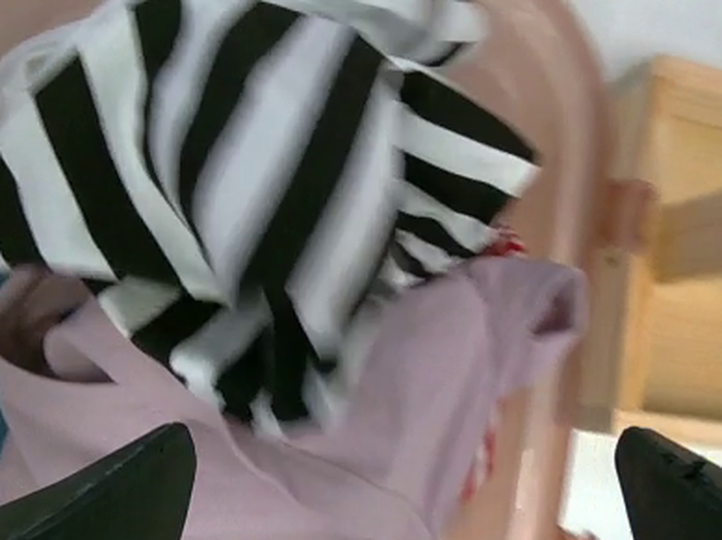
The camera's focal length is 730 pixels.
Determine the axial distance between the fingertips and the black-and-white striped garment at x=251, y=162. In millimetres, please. The black-and-white striped garment at x=251, y=162: 115 millimetres.
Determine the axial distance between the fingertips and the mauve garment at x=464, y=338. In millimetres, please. The mauve garment at x=464, y=338: 136 millimetres.
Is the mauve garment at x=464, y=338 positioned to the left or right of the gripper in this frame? For the mauve garment at x=464, y=338, it's right.
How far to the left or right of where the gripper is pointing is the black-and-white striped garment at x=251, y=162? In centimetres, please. Looks like 5.4 centimetres to the left.
